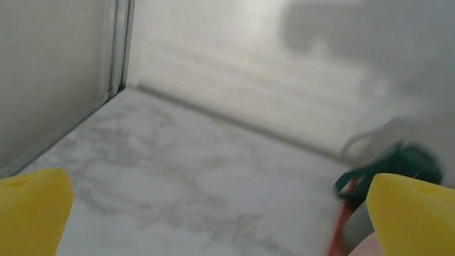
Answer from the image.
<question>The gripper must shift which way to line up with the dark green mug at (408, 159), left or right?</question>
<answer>Right!</answer>
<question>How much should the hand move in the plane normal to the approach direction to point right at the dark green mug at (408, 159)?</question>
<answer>Shift 9.1 inches right and 6.9 inches down.</answer>
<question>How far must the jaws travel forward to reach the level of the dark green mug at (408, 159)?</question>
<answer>Looks like 8.3 inches.</answer>
